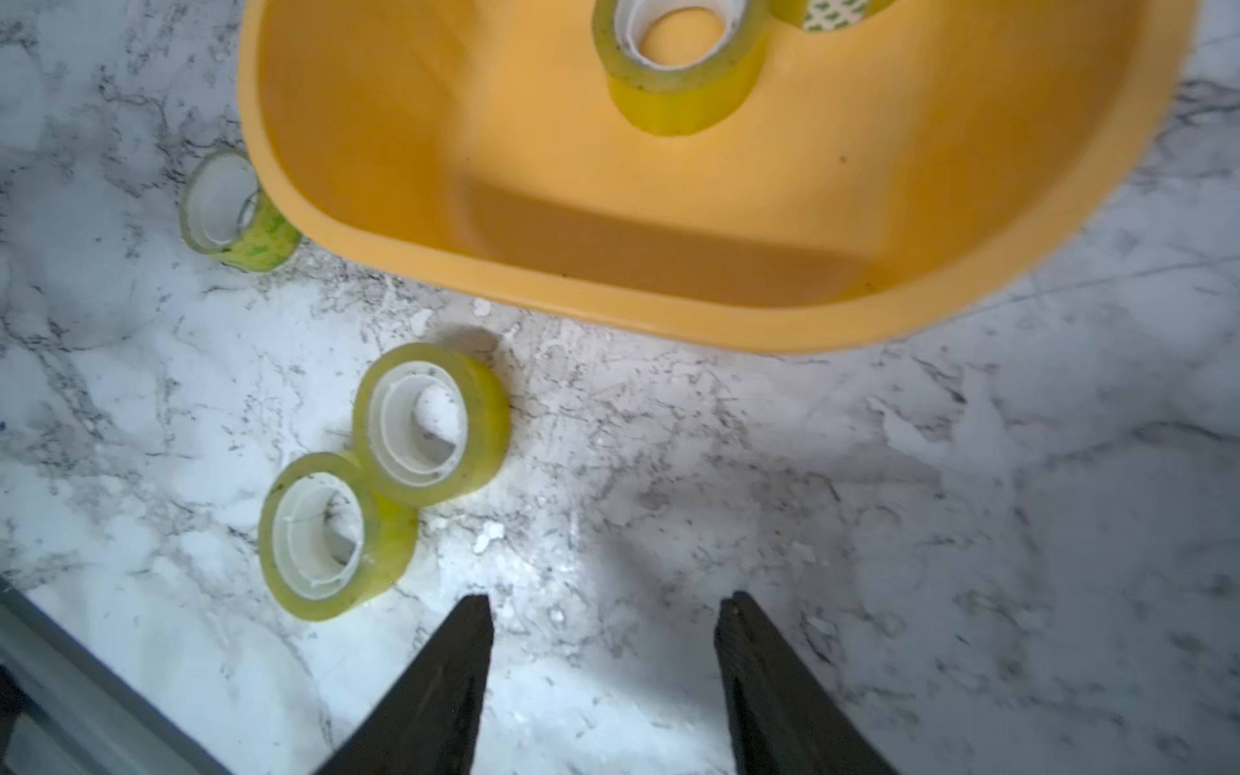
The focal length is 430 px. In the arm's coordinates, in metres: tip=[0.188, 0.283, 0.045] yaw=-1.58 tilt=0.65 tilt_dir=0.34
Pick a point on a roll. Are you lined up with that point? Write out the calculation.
Roll: at (673, 101)
Spot straight below the gripper: (638, 580)
Error right in the picture ≈ 0.014 m
Error up in the picture ≈ 0.127 m
Picture right, in the arm's axes = (cos(yaw), sin(yaw)) = (cos(-1.58), sin(-1.58)) = (-0.009, -1.000)
Picture up, in the arm's axes = (-sin(yaw), cos(yaw)) = (1.000, -0.009)
Move = error right × picture right + error up × picture up = 0.014 × (-0.009, -1.000) + 0.127 × (1.000, -0.009) = (0.127, -0.015) m
Target = tip + move = (0.188, 0.283) + (0.127, -0.015) = (0.315, 0.268) m
Distance to move = √(0.127² + (-0.015)²) = 0.128 m
Lined up (within 0.02 m)? 0.128 ≥ 0.02, so no
